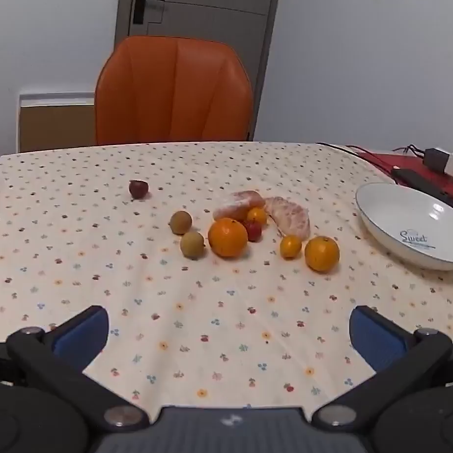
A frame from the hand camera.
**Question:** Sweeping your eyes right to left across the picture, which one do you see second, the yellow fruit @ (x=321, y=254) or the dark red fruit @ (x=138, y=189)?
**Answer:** the dark red fruit

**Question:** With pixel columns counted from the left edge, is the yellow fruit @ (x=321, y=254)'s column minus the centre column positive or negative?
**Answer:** positive

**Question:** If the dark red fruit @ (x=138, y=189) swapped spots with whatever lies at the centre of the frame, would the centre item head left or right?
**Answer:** left

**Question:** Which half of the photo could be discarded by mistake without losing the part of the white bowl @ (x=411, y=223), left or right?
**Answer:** left

